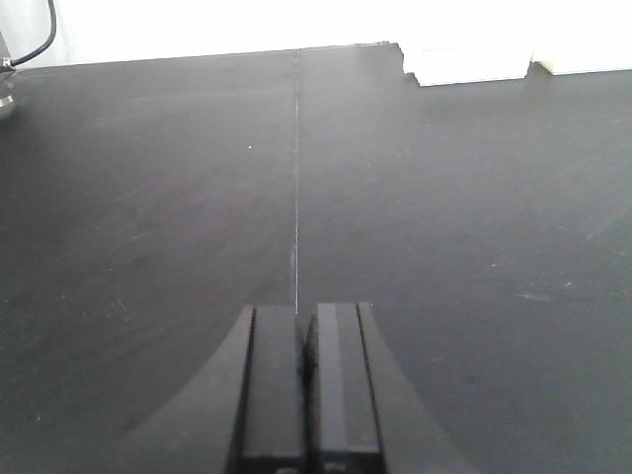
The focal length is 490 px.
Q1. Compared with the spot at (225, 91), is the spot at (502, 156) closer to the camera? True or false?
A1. true

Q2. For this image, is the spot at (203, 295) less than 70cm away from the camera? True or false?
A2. true

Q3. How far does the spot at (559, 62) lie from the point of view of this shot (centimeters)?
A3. 59.0cm

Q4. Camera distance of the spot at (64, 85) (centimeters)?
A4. 70.4cm

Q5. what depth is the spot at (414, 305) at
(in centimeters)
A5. 30.6cm

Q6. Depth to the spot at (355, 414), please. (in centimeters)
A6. 7.9cm

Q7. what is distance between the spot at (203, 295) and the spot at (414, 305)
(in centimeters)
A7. 13.8cm

